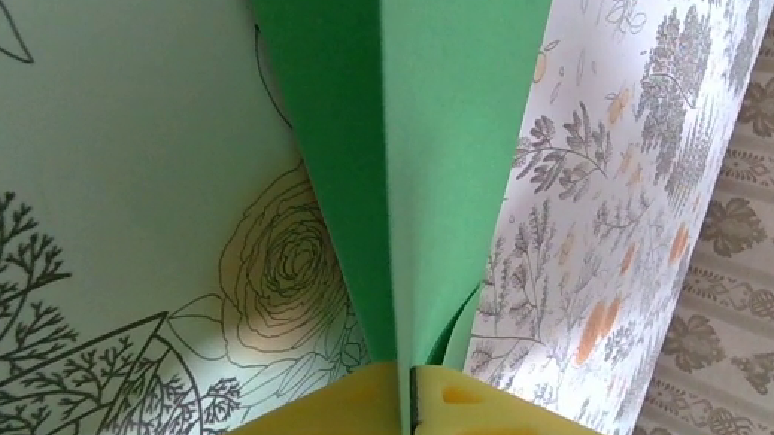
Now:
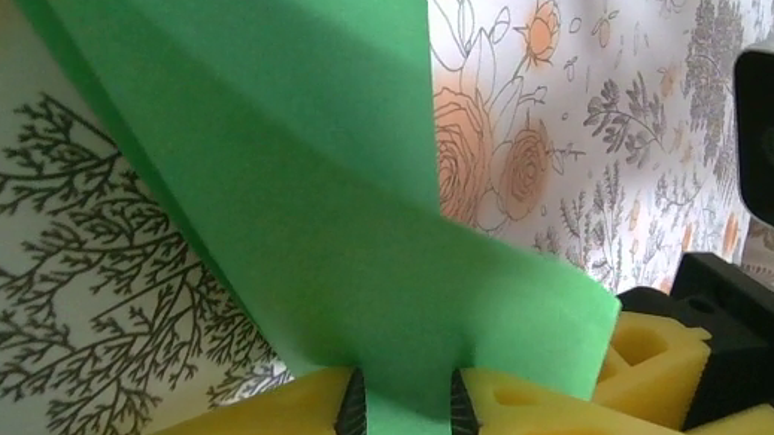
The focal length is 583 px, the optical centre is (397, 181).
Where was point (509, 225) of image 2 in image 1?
hidden
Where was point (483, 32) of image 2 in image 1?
hidden
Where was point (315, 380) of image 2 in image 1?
on the gripper
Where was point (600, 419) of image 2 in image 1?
on the gripper
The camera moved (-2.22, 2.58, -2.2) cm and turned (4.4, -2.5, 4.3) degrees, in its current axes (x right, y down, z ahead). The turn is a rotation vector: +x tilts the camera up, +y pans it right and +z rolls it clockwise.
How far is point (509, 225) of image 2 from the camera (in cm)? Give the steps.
Match in image 1: hidden, so can't triangulate
Estimated depth ~ 16.3 cm
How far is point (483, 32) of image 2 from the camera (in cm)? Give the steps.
Match in image 1: hidden, so can't triangulate
Estimated depth ~ 13.5 cm
